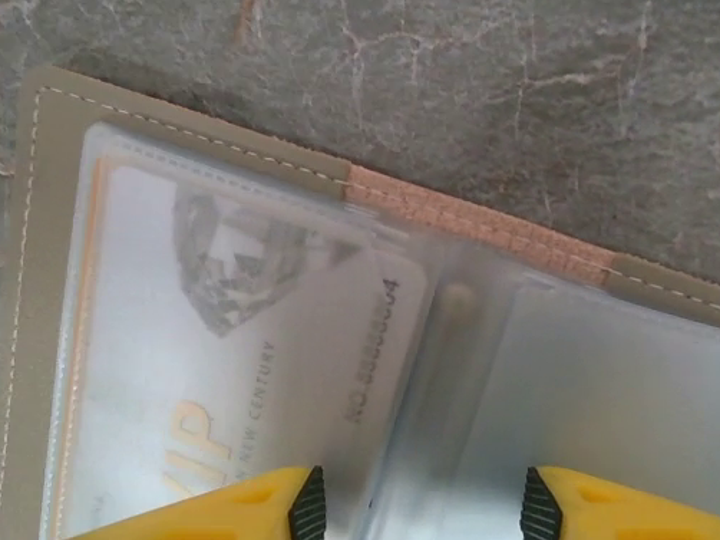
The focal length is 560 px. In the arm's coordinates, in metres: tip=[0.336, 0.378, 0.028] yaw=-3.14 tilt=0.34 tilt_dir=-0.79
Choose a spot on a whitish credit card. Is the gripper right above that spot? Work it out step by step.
Whitish credit card: pixel (217, 356)
Spot straight below the gripper: (429, 480)
Gap right in the picture ≈ -0.040 m
Gap up in the picture ≈ 0.019 m
Picture right, in the arm's axes = (cos(yaw), sin(yaw)) = (cos(-3.14), sin(-3.14)) = (-1.000, -0.002)
Picture up, in the arm's axes = (-sin(yaw), cos(yaw)) = (0.002, -1.000)
Move = gap right · picture right + gap up · picture up = -0.040 · (-1.000, -0.002) + 0.019 · (0.002, -1.000) = (0.040, -0.019) m
Target = tip + move = (0.336, 0.378) + (0.040, -0.019) = (0.376, 0.359) m
Distance to move = √(0.040² + (-0.019)²) = 0.044 m
Lined up (within 0.02 m)? 0.044 ≥ 0.02, so no
